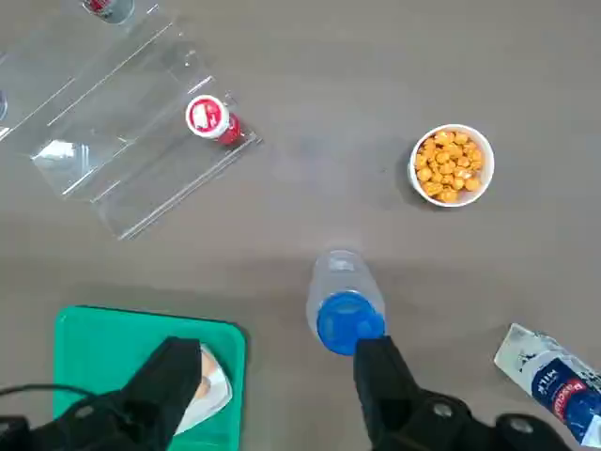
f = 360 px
more distant of the milk carton located at (554, 381) / the spot at (183, 61) = spot at (183, 61)
more distant of the spot at (166, 103) / the spot at (547, 349) = spot at (166, 103)
Euclidean distance the spot at (348, 255) to the display stand located at (114, 160) (cm) = 42.4
distance camera to the display stand located at (114, 160) (cm) = 61.2
the spot at (556, 279) depth (cm) = 58.6
